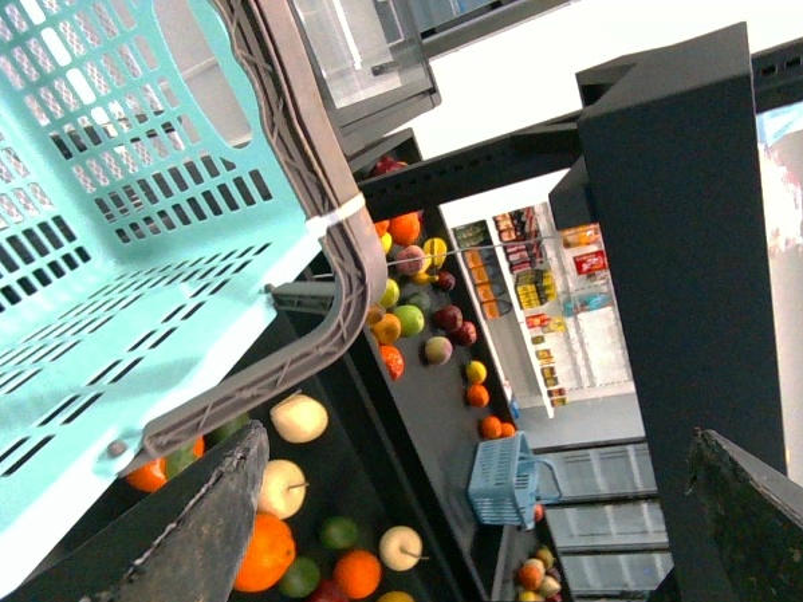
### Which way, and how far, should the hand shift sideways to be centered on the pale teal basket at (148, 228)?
0.232 m left

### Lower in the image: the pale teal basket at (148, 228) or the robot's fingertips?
the robot's fingertips

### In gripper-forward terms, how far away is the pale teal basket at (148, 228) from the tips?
0.331 m

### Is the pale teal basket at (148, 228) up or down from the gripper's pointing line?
down

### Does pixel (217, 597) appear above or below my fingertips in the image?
below

